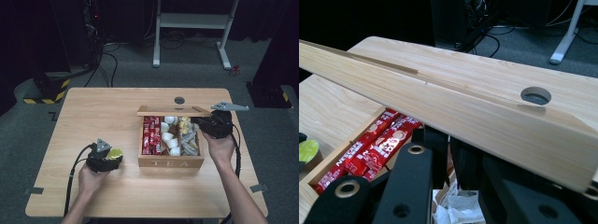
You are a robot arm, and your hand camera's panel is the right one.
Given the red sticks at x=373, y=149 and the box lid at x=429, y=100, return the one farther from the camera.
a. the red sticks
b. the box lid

a

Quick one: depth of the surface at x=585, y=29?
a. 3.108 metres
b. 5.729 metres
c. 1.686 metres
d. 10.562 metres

c

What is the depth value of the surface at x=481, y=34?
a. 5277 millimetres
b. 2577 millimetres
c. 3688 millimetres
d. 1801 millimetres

d

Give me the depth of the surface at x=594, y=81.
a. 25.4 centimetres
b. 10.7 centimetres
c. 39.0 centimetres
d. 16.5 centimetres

c

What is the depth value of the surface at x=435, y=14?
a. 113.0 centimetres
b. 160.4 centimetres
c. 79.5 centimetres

b

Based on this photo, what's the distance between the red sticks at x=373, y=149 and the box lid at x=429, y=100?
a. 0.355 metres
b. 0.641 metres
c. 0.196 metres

c

